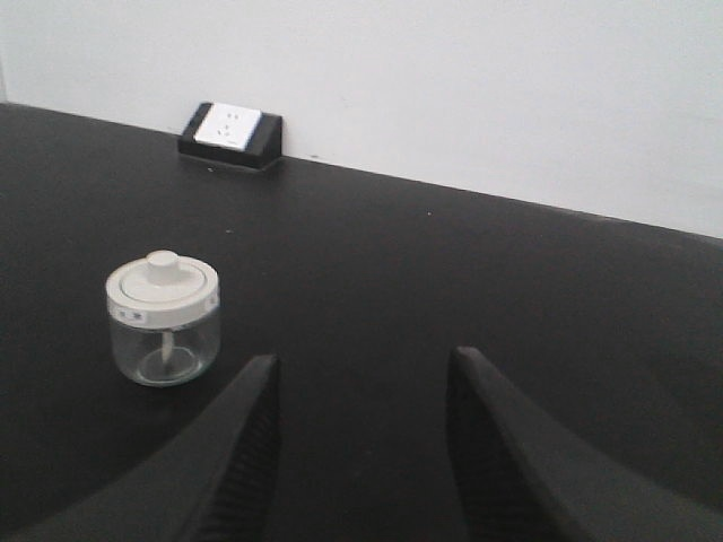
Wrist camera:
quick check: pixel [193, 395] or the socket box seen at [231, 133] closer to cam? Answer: pixel [193, 395]
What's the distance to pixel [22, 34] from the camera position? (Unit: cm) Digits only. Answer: 100.9
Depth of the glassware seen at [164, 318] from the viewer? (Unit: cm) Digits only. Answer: 40.9
